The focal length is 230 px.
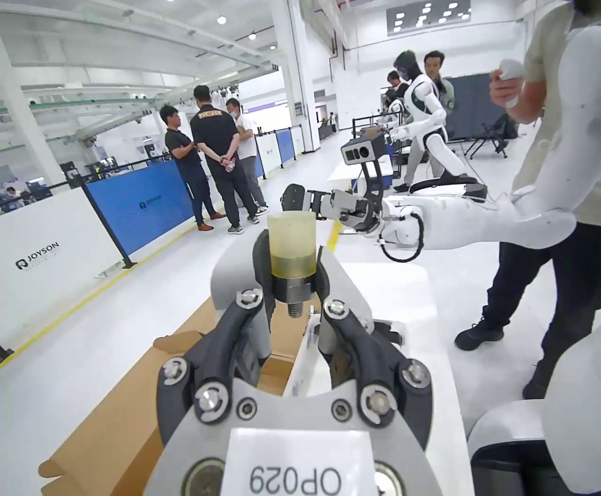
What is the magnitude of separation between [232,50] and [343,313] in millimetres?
6937

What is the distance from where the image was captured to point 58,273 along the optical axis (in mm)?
2137

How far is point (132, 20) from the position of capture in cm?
327.2

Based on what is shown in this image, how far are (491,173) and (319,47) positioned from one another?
5251mm

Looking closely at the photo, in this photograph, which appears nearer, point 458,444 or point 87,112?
point 458,444

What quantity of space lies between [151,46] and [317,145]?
4.224 metres

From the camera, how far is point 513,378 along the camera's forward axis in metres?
0.930

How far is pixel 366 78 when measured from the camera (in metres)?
5.568

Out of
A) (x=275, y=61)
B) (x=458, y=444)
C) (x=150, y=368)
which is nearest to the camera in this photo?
(x=458, y=444)

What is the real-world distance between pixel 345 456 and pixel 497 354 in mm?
1487

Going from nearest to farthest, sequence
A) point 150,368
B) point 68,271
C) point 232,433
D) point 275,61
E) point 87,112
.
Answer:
point 232,433 < point 150,368 < point 68,271 < point 87,112 < point 275,61

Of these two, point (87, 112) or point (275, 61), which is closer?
point (87, 112)

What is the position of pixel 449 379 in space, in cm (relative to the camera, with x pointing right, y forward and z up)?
(30.6, 41.9, -24.8)

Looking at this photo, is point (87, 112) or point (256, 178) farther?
point (87, 112)

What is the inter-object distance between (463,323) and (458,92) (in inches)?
187.41

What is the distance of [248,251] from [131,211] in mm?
3404

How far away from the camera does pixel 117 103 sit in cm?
430.6

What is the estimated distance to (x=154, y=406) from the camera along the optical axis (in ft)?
1.419

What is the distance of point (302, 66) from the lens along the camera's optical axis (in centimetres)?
469.2

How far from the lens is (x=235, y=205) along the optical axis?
283.5 cm

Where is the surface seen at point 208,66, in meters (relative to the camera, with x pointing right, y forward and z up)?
(-2.113, 5.468, 4.706)

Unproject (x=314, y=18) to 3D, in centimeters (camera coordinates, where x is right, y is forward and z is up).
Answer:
(53.6, 490.1, 546.2)

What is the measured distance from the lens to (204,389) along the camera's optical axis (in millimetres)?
62
